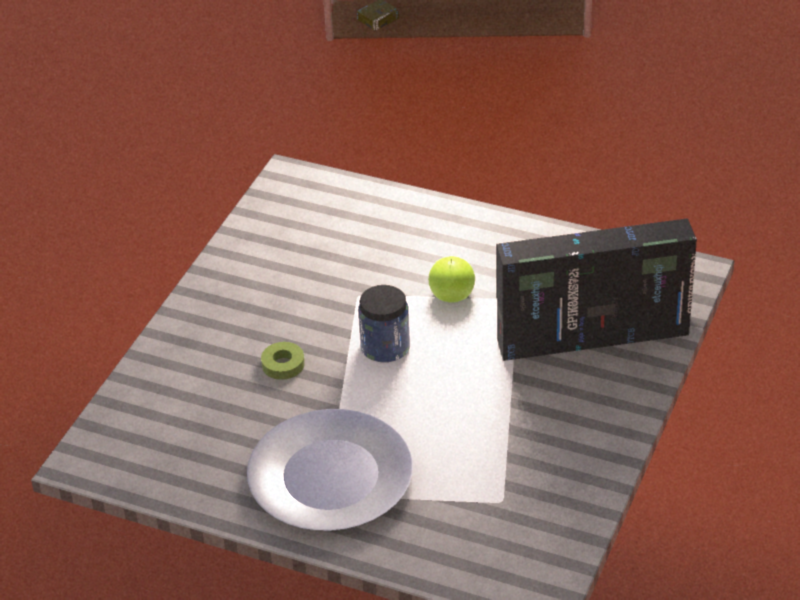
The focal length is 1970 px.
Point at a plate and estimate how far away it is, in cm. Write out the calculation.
Pixel: (330, 469)
Opposite edges: (247, 469), (412, 469)
Size in the image = 412 - 247 = 165 px
Actual size ≈ 25.4 cm
Distance = focal length × actual size / size in the image = 1970 × 25.4 / 165 = 303.3 cm
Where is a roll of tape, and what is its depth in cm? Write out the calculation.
Pixel: (280, 353)
Opposite edges: (261, 361), (303, 361)
Size in the image = 303 - 261 = 42 px
Actual size ≈ 6.9 cm
Distance = focal length × actual size / size in the image = 1970 × 6.9 / 42 = 323.6 cm
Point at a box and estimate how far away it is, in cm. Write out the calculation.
Pixel: (594, 289)
Opposite edges: (496, 302), (693, 276)
Size in the image = √((693 - 496)² + (302 - 276)²) = 199 px
Actual size ≈ 32.0 cm
Distance = focal length × actual size / size in the image = 1970 × 32.0 / 199 = 316.8 cm
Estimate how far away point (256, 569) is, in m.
3.83
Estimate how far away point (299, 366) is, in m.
3.20
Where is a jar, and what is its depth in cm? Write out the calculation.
Pixel: (384, 323)
Opposite edges: (382, 285), (385, 362)
Size in the image = √((385 - 382)² + (362 - 285)²) = 77 px
Actual size ≈ 12.6 cm
Distance = focal length × actual size / size in the image = 1970 × 12.6 / 77 = 322.4 cm
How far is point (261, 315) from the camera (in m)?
3.32
